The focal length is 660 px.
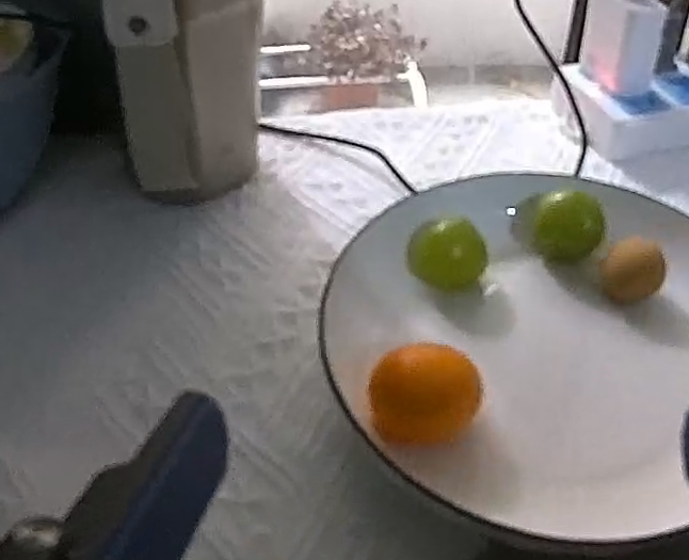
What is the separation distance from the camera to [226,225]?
301 millimetres

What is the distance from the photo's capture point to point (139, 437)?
0.721 ft

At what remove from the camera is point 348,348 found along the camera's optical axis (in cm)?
22.0

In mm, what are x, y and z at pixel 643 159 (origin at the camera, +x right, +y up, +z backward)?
(168, 67, -337)

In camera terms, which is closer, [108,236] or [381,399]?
[381,399]

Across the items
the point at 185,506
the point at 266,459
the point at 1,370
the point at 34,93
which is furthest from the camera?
the point at 34,93

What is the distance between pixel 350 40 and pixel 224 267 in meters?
1.367

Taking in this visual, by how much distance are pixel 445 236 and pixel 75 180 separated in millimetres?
201

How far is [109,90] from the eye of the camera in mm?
325

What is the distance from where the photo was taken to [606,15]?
1.054 ft

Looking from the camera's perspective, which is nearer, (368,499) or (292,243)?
(368,499)

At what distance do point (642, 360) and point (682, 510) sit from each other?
0.073 metres

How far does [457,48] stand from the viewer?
167.8 centimetres

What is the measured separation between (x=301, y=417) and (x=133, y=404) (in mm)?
63

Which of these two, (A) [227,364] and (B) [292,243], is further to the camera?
(B) [292,243]

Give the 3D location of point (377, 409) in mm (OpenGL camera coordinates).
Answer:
(9, -40, -198)

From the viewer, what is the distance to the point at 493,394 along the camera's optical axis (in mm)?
227

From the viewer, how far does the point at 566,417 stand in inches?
8.57

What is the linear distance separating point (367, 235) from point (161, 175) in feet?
0.318

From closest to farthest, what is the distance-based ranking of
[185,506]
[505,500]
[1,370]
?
[185,506]
[505,500]
[1,370]

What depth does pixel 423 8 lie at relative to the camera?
1.670m

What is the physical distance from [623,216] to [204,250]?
0.613 feet

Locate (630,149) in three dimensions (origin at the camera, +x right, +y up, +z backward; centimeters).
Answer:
(15.8, 7.2, -33.3)
